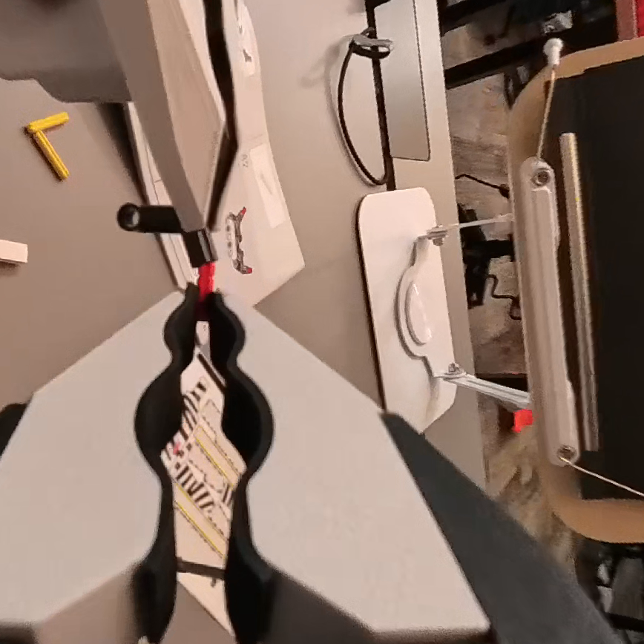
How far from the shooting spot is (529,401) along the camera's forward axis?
0.509 m

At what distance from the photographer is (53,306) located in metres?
0.257

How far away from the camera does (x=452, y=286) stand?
692 millimetres

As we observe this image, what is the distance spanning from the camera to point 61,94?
0.545ft

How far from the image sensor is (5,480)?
0.240 feet

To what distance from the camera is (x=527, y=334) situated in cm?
45.9

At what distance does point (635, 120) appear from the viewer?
432 millimetres
